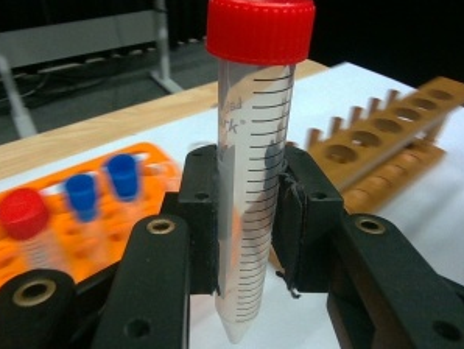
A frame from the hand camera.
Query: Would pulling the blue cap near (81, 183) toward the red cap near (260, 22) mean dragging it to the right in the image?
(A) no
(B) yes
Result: (B)
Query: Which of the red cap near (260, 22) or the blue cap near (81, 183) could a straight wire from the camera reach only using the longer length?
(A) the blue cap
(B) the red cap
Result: (A)
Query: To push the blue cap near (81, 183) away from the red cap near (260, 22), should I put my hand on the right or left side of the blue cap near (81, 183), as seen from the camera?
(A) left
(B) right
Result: (B)
